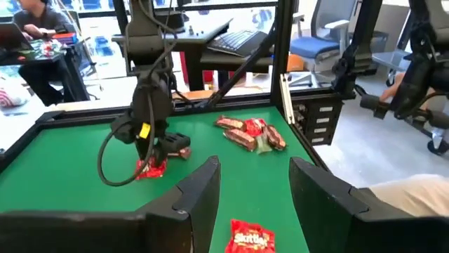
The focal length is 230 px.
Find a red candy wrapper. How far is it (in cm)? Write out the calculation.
Location: (251, 238)
Edge pixels: (231, 236), (273, 236)
Apparent size = 273 - 231 = 42 px
True size ~ 6.7 cm
Distance = focal length * true size / apparent size = 230 * 6.7 / 42 = 36.7 cm
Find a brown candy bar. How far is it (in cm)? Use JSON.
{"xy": [234, 134], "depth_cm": 59.0}
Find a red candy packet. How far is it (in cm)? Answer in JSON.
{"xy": [255, 124], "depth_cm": 63.0}
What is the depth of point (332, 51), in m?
2.38
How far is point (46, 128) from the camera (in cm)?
66.0
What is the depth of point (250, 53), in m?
1.01
